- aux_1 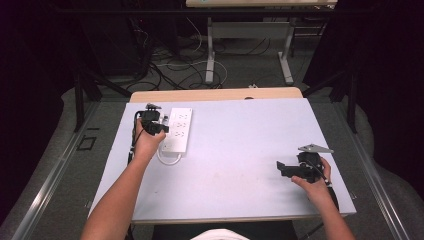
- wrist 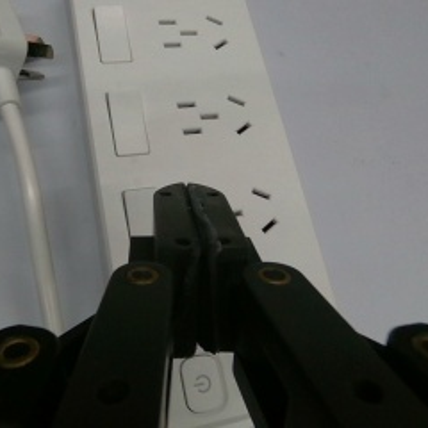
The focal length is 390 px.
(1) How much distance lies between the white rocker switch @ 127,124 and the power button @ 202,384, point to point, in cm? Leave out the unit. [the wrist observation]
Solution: 10
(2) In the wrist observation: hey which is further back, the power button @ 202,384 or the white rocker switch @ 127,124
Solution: white rocker switch
